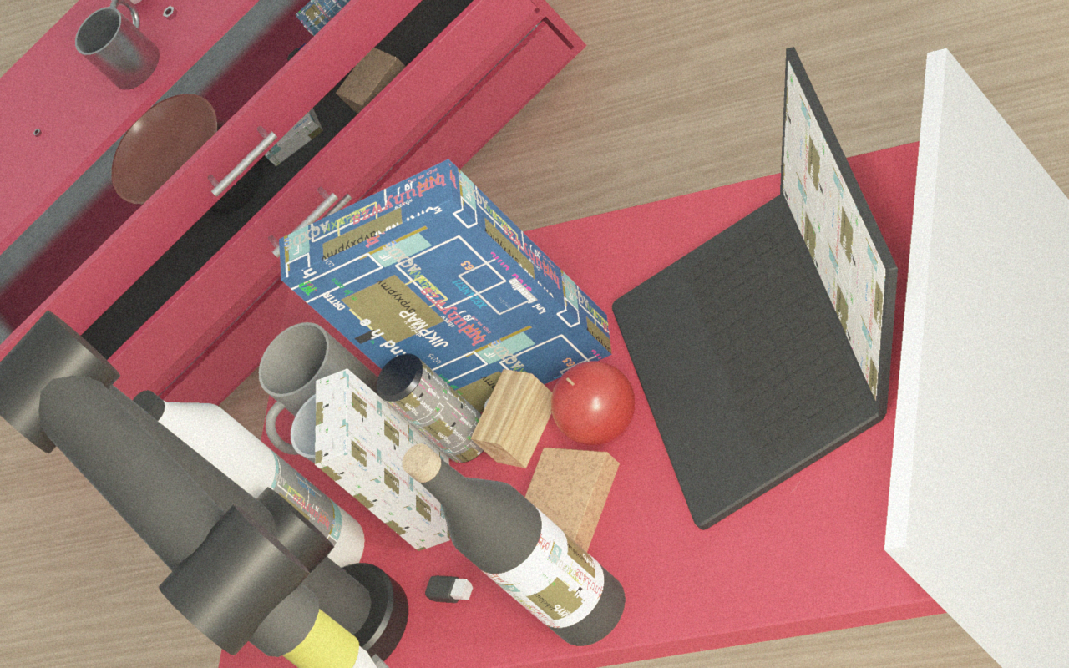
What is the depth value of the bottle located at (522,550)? Close to 11 feet.
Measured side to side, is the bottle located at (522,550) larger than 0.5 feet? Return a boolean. False
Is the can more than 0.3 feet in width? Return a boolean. False
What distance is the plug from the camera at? 12 feet, roughly.
